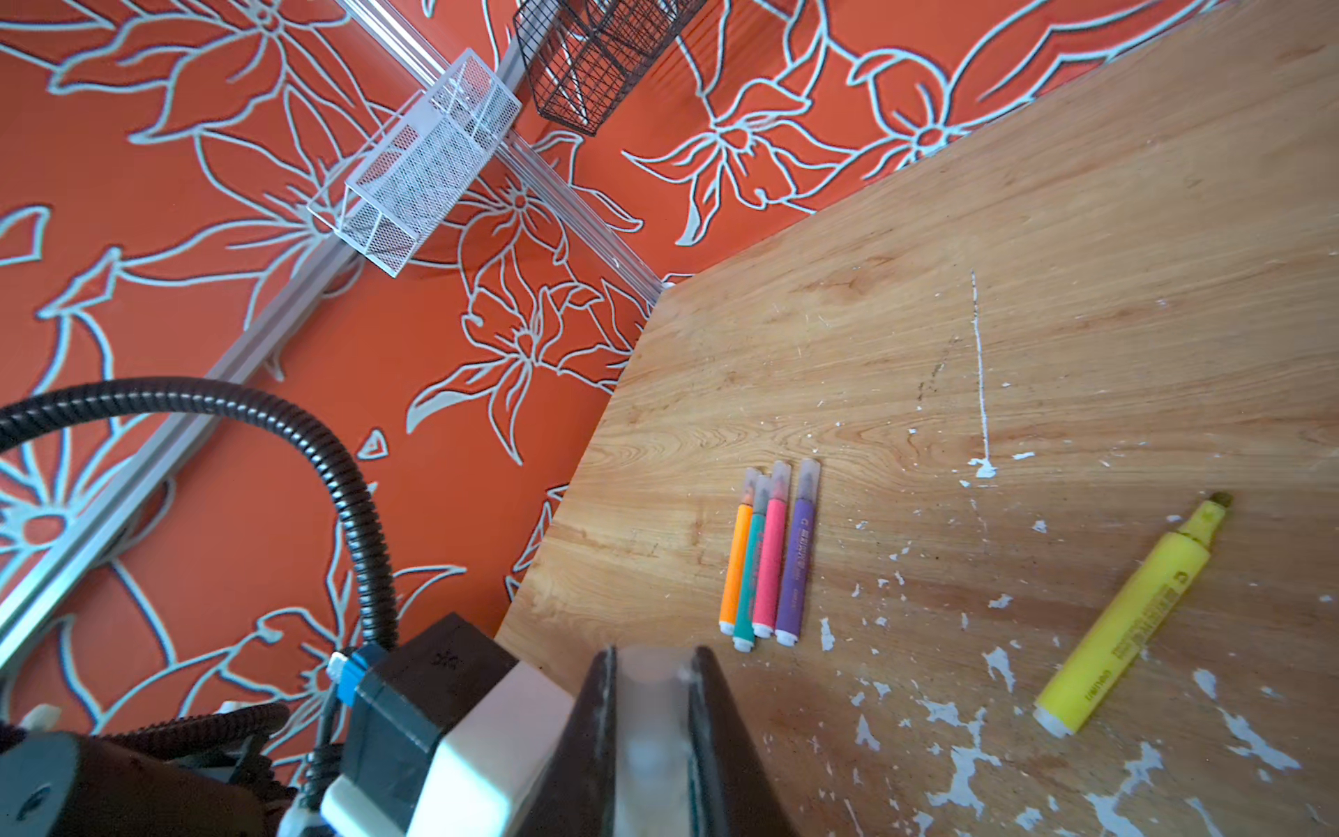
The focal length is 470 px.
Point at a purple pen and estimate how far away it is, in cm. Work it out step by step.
Location: (802, 518)
Edge pixels: (785, 645), (811, 459)
Span in the image = sqrt((811 - 785)**2 + (645 - 459)**2) = 188 px
Actual span ~ 13.4 cm
Distance = focal length * actual span / span in the image = 470 * 13.4 / 188 = 33.5 cm
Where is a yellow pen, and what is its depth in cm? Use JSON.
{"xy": [1141, 605], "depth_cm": 20.3}
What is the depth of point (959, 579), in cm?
27.0
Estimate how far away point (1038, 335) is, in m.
0.312
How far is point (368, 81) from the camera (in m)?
0.673
